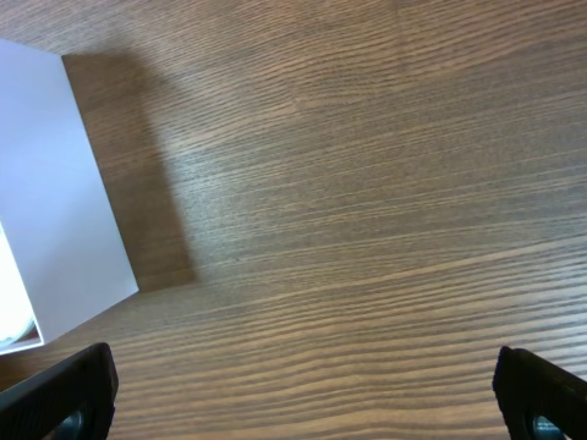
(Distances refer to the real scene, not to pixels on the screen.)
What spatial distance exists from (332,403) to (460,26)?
0.279 m

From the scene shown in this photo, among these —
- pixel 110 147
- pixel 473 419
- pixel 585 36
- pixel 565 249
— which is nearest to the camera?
pixel 585 36

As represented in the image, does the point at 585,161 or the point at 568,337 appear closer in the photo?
the point at 585,161

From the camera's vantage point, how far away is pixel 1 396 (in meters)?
0.068

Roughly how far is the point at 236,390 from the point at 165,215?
150 mm

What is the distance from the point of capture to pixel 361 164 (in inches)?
10.48

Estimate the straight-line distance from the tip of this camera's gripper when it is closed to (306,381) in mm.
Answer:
229

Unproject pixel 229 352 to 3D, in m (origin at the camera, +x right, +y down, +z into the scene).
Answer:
(-0.050, 0.104, 0.316)

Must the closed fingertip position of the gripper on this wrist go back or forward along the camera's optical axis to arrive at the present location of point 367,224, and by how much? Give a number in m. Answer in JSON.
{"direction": "forward", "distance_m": 0.177}

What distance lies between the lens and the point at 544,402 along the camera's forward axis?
0.245ft

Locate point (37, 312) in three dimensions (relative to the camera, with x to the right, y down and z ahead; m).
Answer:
(-0.149, 0.054, 0.238)

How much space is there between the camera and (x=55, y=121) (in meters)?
0.284

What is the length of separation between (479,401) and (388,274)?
11.4 cm

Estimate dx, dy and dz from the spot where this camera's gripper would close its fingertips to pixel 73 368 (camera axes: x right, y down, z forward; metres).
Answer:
(-0.048, -0.005, -0.015)

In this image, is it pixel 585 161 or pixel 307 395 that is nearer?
pixel 585 161

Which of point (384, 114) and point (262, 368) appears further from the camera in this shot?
point (262, 368)

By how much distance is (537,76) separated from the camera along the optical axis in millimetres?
232

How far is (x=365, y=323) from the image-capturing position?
28.5 cm

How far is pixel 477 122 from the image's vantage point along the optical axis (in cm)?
24.4

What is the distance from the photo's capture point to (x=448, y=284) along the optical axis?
26.6cm

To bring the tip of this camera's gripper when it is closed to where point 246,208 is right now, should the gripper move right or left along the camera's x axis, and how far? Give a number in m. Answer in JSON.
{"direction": "left", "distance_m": 0.039}

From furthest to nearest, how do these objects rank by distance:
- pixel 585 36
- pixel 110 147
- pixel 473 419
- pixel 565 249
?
pixel 110 147 > pixel 473 419 > pixel 565 249 > pixel 585 36

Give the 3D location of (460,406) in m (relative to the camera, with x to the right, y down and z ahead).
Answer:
(0.121, 0.135, 0.280)

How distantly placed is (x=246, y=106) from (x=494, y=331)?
23.2 cm

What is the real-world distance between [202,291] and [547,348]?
250mm

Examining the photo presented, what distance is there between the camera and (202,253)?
306mm

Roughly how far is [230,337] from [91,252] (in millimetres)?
119
